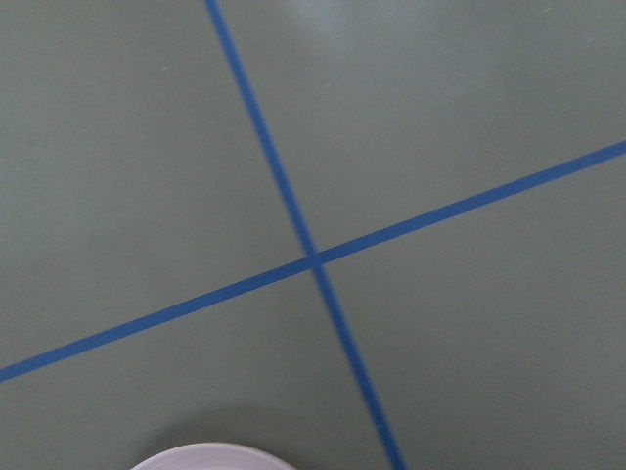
Question: Camera distance of the spot at column 165, row 379?
Answer: Roughly 349 mm

Question: what is distance of the spot at column 511, row 325 to the camera
Answer: Roughly 342 mm

Question: How much distance lies between the spot at column 230, row 295 and the spot at column 165, row 379, point to point?
Answer: Roughly 80 mm

